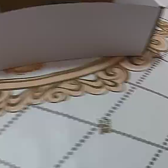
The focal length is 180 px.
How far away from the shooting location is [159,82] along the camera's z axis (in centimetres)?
18.8

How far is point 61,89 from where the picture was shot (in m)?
0.170

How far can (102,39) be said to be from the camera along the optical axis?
17.8cm

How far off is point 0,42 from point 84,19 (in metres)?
0.076

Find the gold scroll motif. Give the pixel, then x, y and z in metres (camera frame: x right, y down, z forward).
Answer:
(11, 94), at (-0.068, 0.008, 0.163)

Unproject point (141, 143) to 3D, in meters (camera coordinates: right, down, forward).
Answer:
(0.050, 0.048, 0.144)

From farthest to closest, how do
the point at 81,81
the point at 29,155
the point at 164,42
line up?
1. the point at 164,42
2. the point at 81,81
3. the point at 29,155

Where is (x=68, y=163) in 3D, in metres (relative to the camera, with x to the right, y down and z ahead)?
(-0.012, 0.060, 0.129)

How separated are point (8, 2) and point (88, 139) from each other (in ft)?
0.700

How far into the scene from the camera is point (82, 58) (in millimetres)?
195

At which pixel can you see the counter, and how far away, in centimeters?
[35, 160], 12.8 centimeters

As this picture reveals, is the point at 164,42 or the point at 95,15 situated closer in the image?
the point at 95,15

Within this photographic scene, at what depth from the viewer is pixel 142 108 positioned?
0.165m

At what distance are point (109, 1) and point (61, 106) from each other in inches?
7.57

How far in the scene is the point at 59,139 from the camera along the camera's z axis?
14.0cm

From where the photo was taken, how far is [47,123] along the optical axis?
0.148 metres

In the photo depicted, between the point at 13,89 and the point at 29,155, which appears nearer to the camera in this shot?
the point at 29,155

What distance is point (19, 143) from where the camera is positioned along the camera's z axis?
0.445 feet

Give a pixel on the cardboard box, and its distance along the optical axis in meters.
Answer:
(65, 32), 0.162 meters

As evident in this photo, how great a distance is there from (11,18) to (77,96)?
9.1 cm
